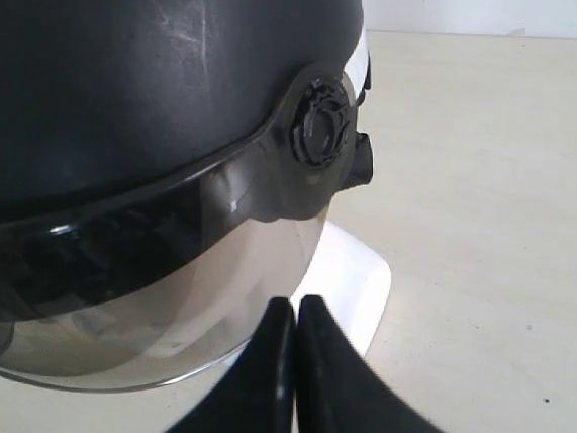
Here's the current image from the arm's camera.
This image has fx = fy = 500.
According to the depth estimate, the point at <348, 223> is 50.8 centimeters from the camera.
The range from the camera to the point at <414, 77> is 60.7 centimeters.
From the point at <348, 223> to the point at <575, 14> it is 34.4 centimeters.
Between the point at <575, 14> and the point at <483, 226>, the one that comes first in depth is the point at <483, 226>.
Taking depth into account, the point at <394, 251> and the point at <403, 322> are 7.2 centimeters apart.
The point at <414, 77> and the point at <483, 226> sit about 23.4 centimeters from each other.
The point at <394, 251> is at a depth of 47.2 centimeters.
